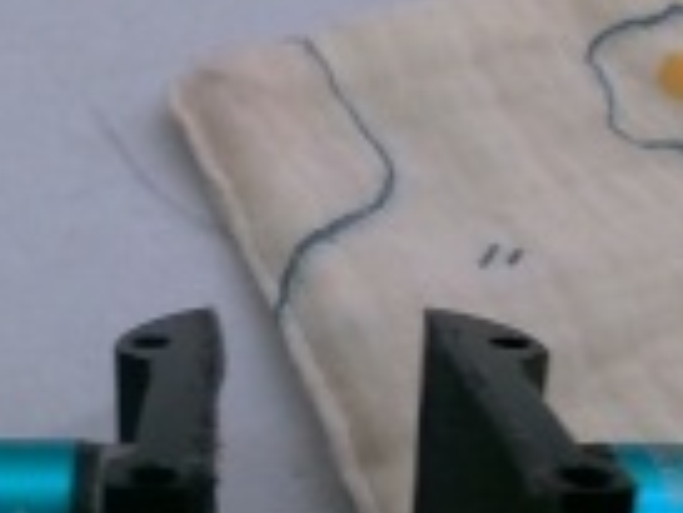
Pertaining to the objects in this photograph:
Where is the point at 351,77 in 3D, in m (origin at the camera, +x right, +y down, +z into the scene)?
(0.001, -0.027, 0.166)

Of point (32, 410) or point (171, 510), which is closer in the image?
point (171, 510)

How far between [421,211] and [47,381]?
5.6cm

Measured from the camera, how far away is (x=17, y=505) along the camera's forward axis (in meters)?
0.078

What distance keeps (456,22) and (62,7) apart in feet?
0.203

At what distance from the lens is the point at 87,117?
0.512 feet

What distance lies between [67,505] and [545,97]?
0.111 metres

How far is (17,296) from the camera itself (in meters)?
0.136

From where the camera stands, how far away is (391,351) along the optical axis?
0.136 metres

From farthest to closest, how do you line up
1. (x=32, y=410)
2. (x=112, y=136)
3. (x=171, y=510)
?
1. (x=112, y=136)
2. (x=32, y=410)
3. (x=171, y=510)

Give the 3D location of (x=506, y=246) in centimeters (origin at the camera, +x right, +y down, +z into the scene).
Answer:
(2.2, -0.1, 14.9)

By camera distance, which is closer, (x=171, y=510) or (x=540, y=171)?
(x=171, y=510)

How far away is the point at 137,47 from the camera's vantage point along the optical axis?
0.166 metres

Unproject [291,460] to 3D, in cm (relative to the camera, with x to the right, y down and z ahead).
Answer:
(-0.6, 2.4, 12.4)

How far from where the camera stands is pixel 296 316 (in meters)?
0.138

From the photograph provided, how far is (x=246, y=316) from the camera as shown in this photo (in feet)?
0.452

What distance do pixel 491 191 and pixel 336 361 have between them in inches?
1.44

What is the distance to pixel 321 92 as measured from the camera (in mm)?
164

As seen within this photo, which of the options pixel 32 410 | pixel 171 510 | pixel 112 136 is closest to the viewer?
pixel 171 510

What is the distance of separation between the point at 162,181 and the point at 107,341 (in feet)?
0.090

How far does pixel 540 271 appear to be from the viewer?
14.7 cm
